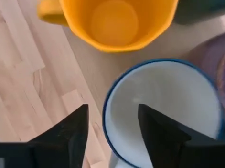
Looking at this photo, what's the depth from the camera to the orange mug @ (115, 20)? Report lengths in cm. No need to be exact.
19 cm

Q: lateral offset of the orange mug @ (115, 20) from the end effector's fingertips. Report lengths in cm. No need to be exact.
right 1 cm

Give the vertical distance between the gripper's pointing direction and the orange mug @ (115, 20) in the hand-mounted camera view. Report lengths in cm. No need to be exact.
up 6 cm

